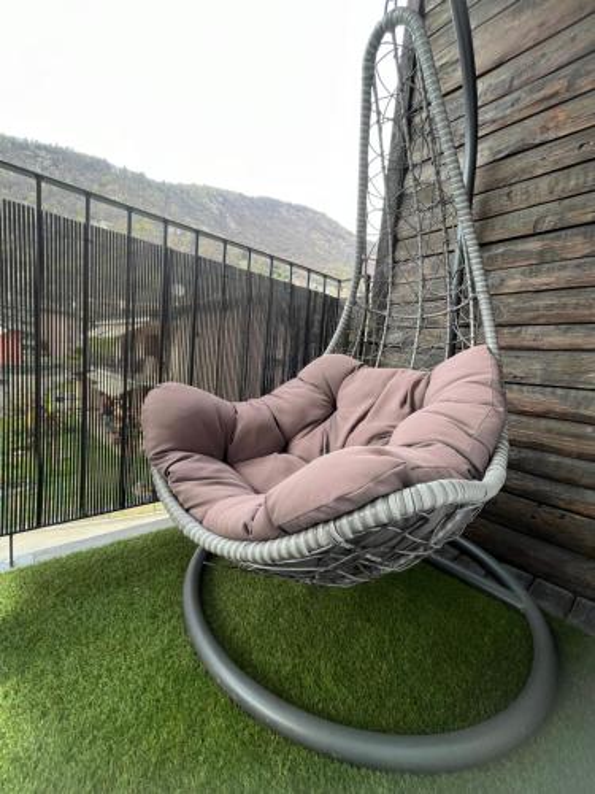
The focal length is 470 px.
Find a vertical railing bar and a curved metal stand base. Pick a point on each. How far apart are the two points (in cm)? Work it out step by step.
Vertical railing bar: at (37, 345), depth ~ 143.0 cm
Curved metal stand base: at (375, 740), depth ~ 92.8 cm
Gap in the image plane ~ 126.1 cm
Depth gap = 143.0 - 92.8 = 50.2 cm
Straight-line distance = sqrt(gap in the image plane**2 + depth gap**2) = sqrt(126.1**2 + 50.2**2) = 135.7 cm
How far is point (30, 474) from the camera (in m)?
1.465
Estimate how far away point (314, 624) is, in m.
1.302
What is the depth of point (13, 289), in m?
1.358
